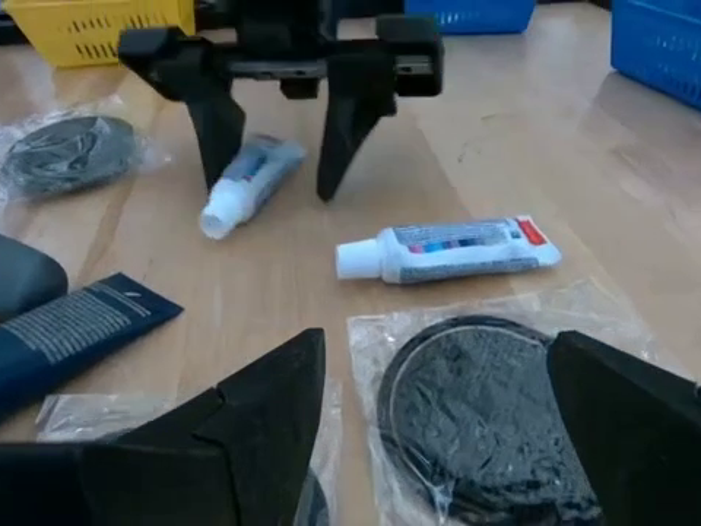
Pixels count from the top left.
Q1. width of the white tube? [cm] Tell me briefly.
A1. 2.6 centimetres

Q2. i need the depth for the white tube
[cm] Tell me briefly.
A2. Depth: 25.2 centimetres.

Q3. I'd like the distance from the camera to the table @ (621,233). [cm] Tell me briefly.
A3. I'd say 24.3 centimetres.

